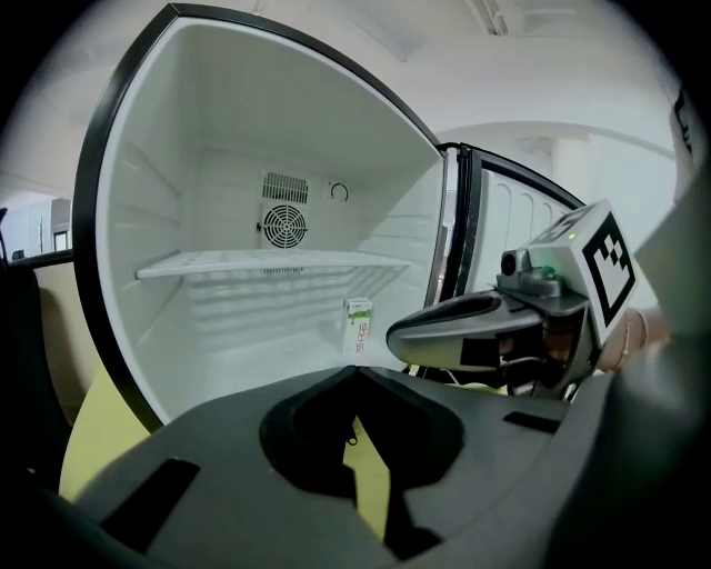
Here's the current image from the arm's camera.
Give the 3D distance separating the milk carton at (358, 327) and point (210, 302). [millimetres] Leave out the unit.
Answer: 278
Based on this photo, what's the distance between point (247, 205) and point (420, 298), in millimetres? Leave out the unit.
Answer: 353
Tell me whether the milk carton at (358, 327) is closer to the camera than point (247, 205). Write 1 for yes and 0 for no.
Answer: 0
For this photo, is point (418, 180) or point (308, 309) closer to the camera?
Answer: point (418, 180)
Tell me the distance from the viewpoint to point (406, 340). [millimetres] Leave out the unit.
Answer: 108
